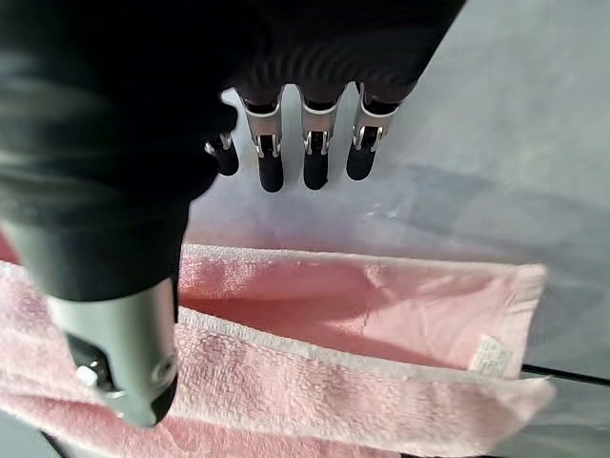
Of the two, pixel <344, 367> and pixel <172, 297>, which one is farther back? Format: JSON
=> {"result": "pixel <344, 367>"}
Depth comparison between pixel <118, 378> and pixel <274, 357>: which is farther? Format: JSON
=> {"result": "pixel <274, 357>"}
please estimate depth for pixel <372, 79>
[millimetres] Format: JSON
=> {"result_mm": 88}
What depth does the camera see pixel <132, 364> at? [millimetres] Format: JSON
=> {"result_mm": 72}
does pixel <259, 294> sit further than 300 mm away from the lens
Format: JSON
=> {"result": false}
